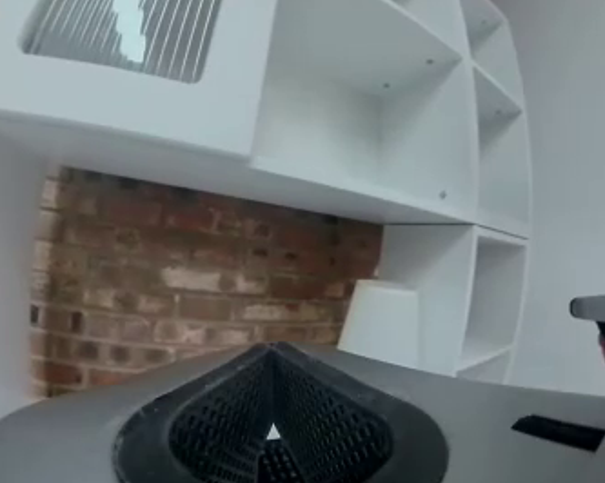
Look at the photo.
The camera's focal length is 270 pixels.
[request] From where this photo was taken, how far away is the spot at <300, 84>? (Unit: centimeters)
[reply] 53.5
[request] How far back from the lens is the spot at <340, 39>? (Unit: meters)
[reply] 0.436
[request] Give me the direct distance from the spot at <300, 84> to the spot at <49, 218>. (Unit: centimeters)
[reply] 57.9
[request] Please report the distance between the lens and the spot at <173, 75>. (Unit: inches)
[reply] 8.0
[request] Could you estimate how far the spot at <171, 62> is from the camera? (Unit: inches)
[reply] 7.9
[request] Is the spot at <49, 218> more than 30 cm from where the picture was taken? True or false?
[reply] True.
